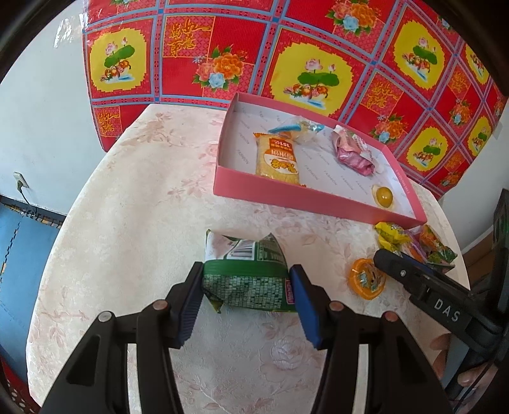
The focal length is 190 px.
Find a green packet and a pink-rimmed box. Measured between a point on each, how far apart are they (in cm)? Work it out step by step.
Green packet: at (244, 273), depth ≈ 10.3 cm
Pink-rimmed box: at (324, 178), depth ≈ 21.3 cm
Gap in the image plane ≈ 12.0 cm
Depth gap = 21.3 - 10.3 = 11.0 cm
Straight-line distance = √(gap in the image plane² + depth gap²) = √(12.0² + 11.0²) = 16.3 cm
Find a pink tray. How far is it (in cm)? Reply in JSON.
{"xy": [232, 183], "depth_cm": 15.1}
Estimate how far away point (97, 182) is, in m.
0.14
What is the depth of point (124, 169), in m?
0.16
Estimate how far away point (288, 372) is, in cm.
9.8
